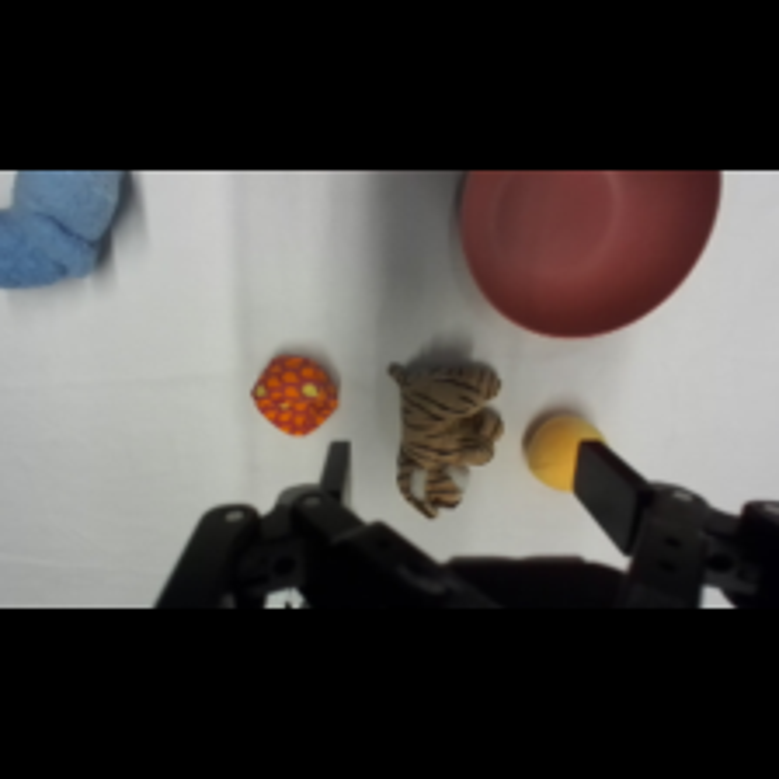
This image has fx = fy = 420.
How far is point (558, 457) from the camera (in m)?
0.361
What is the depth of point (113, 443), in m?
0.417
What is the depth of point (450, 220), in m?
0.347
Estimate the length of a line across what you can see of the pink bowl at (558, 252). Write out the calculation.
Physical size ≈ 16.0 cm
Edge pixels: (467, 253), (700, 253)
Size in the image = 700 − 467 = 233 px
